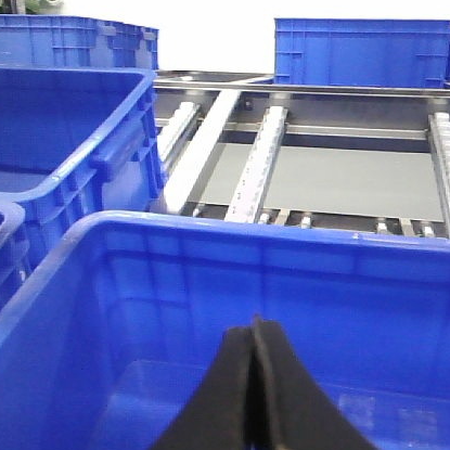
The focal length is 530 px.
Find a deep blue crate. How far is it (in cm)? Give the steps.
Pixel: (344, 52)
Edges: (275, 52), (448, 54)
Apparent size = sqrt((448 - 275)^2 + (54 - 52)^2) = 173 px
True size: about 42.8 cm
Distance from the camera = focal length * true size / apparent size = 530 * 42.8 / 173 = 131.1 cm
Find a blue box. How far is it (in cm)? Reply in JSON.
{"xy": [56, 141], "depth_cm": 78.3}
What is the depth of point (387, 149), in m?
1.04
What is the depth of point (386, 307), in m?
0.41
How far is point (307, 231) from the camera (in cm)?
39.4
